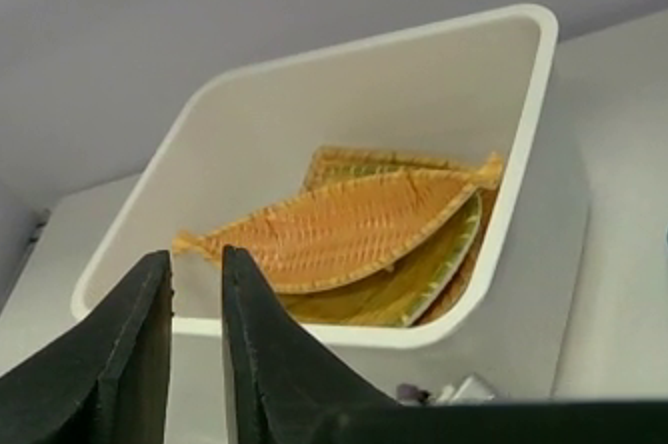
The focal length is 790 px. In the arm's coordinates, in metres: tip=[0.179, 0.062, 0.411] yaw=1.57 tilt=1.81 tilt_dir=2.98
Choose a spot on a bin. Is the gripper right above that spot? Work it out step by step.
Bin: pixel (521, 299)
Going straight down, the gripper lands: below the picture
Offset right in the picture ≈ 0.025 m
Offset up in the picture ≈ 0.218 m
Picture right, in the arm's axes = (cos(yaw), sin(yaw)) = (cos(1.57), sin(1.57)) = (0.001, 1.000)
Picture up, in the arm's axes = (-sin(yaw), cos(yaw)) = (-1.000, 0.001)
Move = offset right · picture right + offset up · picture up = 0.025 · (0.001, 1.000) + 0.218 · (-1.000, 0.001) = (-0.218, 0.025) m
New position = tip + move = (0.179, 0.062) + (-0.218, 0.025) = (-0.039, 0.087) m
Distance to move = √((-0.218)² + 0.025²) = 0.219 m
Lined up (within 0.02 m)? 0.219 ≥ 0.02, so no
